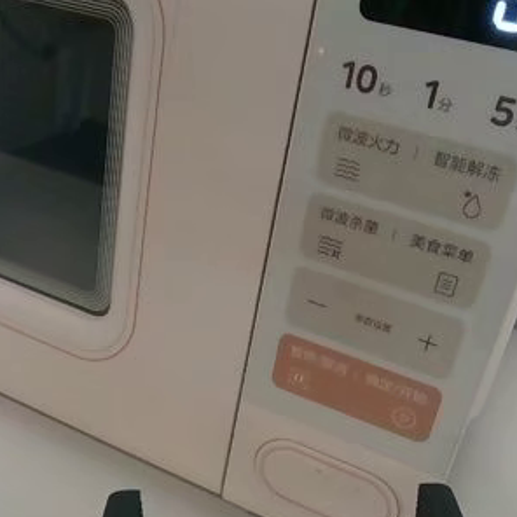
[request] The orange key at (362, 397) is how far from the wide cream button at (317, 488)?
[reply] 4.6 centimetres
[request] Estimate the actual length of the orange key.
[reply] 5.9 centimetres
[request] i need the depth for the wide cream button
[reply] 26.3 centimetres
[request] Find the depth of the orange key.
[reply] 24.0 centimetres
